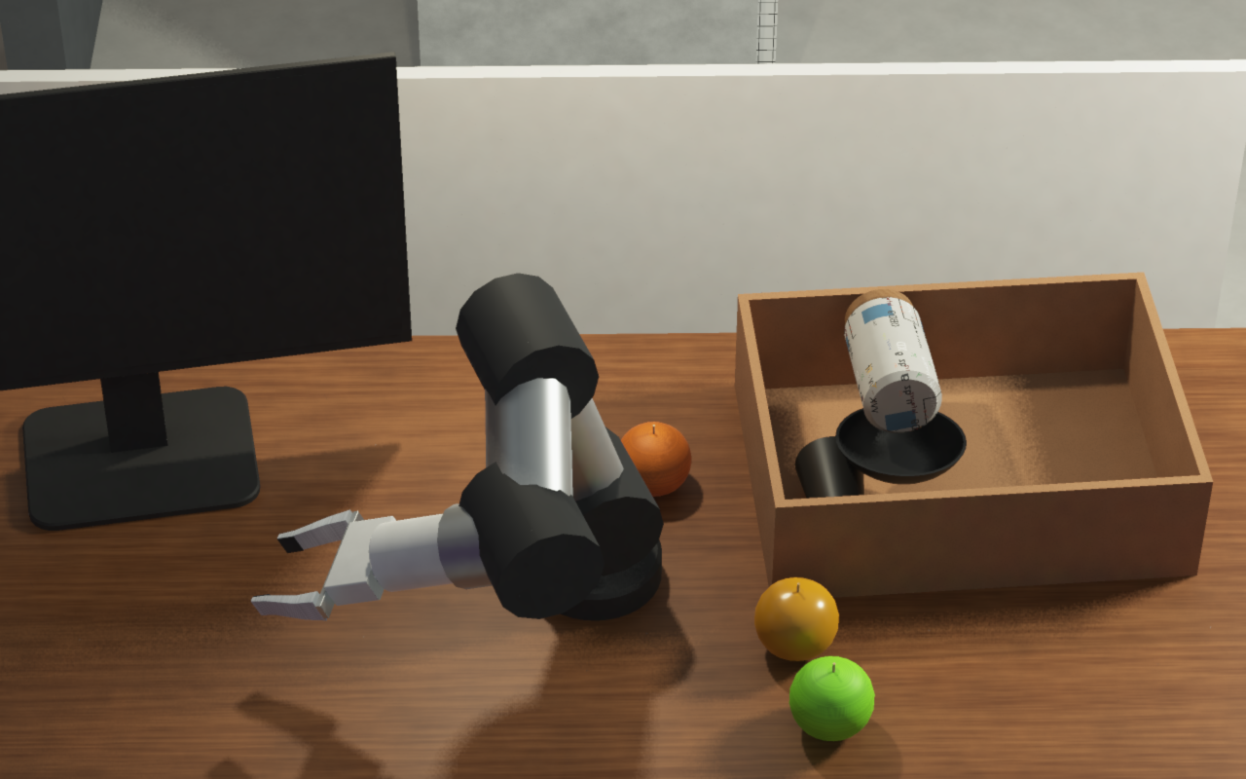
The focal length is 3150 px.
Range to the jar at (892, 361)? That's 9.7 ft.
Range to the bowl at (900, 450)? That's 9.8 ft.
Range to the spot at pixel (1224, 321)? That's 14.5 ft.
